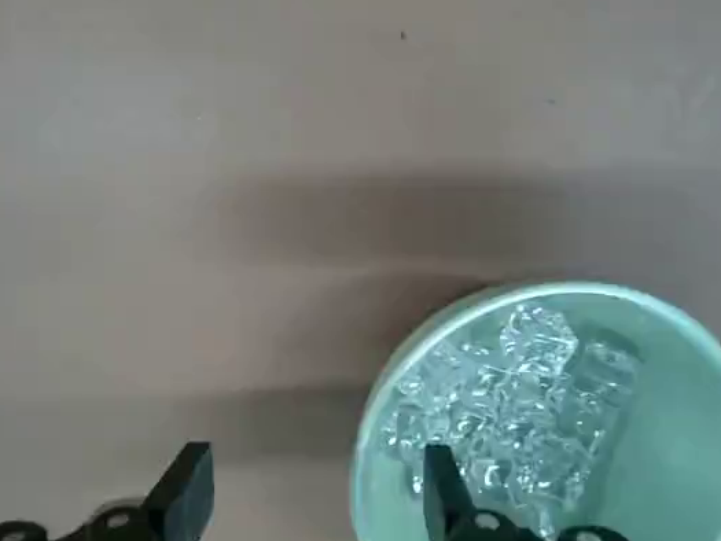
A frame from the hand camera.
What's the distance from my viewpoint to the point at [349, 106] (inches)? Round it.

7 in.

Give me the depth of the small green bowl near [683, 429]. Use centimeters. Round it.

17 cm from the camera.

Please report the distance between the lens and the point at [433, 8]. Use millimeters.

The depth is 181 mm.

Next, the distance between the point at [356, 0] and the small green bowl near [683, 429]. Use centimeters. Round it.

They're about 18 cm apart.

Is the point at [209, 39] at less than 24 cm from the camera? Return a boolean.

true

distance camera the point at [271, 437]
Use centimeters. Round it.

Somewhere near 20 cm.

